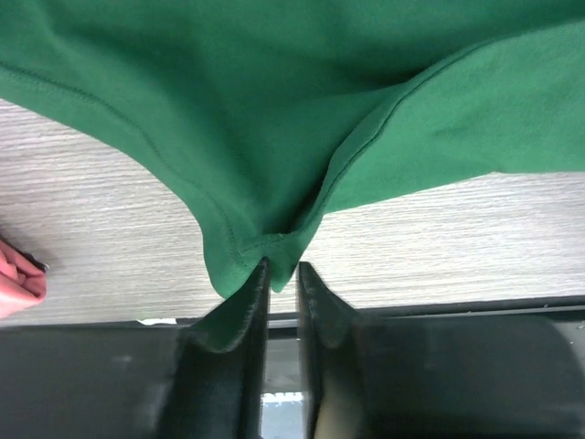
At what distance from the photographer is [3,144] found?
0.632 feet

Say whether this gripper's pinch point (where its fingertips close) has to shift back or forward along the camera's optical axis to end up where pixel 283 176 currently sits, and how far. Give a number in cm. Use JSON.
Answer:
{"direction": "forward", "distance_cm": 5.3}

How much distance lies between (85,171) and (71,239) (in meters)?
0.061

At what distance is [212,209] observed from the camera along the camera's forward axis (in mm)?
216

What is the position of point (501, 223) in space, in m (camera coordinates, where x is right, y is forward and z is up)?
(0.138, 0.236, -0.001)

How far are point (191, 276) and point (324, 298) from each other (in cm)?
18.8

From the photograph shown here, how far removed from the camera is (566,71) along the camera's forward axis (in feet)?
0.545

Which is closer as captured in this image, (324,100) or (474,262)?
(324,100)

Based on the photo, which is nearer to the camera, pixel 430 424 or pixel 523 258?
pixel 430 424

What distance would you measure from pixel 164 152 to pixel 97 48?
0.182 ft

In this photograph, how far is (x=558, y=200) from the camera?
223 mm

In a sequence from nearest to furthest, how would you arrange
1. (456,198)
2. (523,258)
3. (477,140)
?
(477,140) → (456,198) → (523,258)

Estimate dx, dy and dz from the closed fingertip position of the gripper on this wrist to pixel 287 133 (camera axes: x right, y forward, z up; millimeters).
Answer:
(0, 38, 64)

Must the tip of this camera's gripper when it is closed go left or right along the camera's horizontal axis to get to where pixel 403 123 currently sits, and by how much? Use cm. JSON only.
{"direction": "right", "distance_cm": 5.8}

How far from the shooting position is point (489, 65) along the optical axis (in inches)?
6.43

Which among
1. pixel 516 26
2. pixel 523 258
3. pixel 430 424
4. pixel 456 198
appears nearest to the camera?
pixel 430 424

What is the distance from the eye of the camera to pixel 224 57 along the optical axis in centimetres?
16.6

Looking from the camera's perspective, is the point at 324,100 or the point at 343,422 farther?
the point at 324,100

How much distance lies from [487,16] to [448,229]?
0.419 feet

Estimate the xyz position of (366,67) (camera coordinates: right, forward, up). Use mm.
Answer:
(35, 170, 73)

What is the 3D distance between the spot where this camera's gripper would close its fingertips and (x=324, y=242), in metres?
0.099

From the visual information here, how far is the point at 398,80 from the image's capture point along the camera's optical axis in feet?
0.570

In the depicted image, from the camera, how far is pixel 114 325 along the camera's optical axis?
1.011 ft

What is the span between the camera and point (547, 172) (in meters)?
0.208

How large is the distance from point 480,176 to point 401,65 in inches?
3.41

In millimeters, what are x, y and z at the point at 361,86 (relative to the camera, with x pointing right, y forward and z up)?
(34, 177, 67)

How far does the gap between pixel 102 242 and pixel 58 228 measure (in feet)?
0.093
